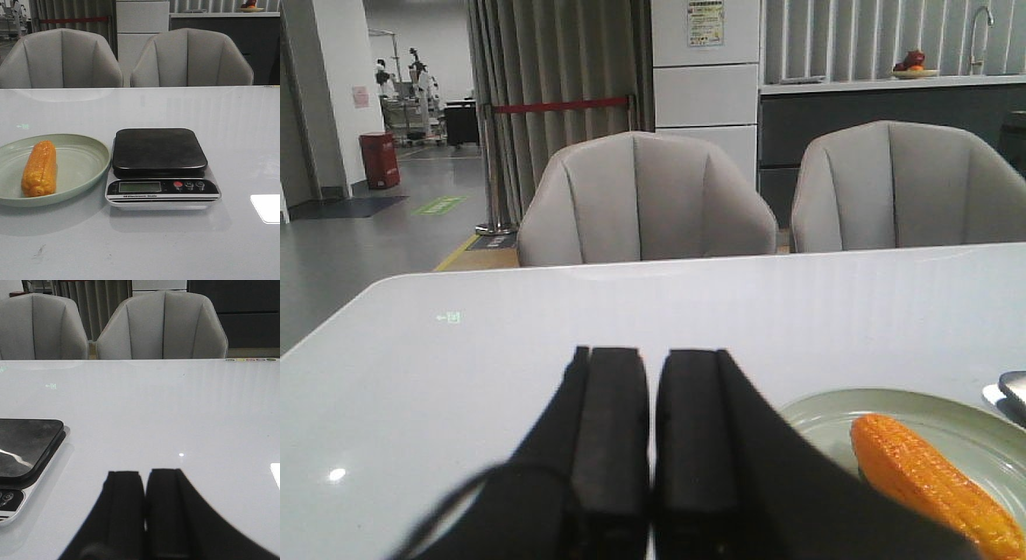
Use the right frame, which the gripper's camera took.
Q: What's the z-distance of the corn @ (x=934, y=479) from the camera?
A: approximately 32.8 centimeters
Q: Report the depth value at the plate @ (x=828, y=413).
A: approximately 44.3 centimeters
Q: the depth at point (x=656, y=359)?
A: approximately 58.3 centimeters
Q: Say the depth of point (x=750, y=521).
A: approximately 6.9 centimeters
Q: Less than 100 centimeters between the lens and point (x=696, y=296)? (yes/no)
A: yes
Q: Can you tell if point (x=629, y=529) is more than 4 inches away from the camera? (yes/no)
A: no
